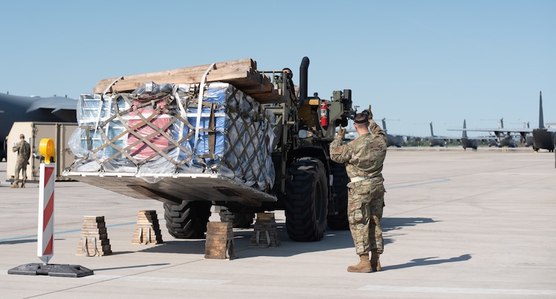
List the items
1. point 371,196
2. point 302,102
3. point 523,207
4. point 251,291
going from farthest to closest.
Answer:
point 523,207, point 302,102, point 371,196, point 251,291

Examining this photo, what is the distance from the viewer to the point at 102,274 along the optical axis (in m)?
8.77

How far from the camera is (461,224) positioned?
1474cm

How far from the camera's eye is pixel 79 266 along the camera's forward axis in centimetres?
876

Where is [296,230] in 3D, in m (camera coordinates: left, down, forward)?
(-0.30, 1.30, 11.88)

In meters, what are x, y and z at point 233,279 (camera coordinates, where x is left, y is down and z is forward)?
(0.51, 1.48, 8.50)

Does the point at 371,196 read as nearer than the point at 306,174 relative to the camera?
Yes

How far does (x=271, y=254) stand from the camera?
1062cm

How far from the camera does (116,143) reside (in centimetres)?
995

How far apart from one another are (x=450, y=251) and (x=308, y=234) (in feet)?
7.45

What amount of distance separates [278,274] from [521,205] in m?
11.8

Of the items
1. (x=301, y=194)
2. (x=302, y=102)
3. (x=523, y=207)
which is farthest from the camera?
(x=523, y=207)

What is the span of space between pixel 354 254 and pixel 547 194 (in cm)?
1403

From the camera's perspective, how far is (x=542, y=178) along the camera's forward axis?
103 feet

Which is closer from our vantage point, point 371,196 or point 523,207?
point 371,196

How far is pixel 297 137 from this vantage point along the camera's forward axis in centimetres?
1272

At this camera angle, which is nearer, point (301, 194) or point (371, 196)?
point (371, 196)

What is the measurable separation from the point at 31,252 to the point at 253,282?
4.05 meters

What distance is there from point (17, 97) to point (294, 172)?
3758 centimetres

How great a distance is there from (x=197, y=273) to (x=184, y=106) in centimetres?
218

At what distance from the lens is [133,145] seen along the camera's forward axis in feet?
32.0

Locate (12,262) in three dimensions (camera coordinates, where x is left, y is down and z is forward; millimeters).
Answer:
(3468, 1474, 9719)

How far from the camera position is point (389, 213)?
687 inches
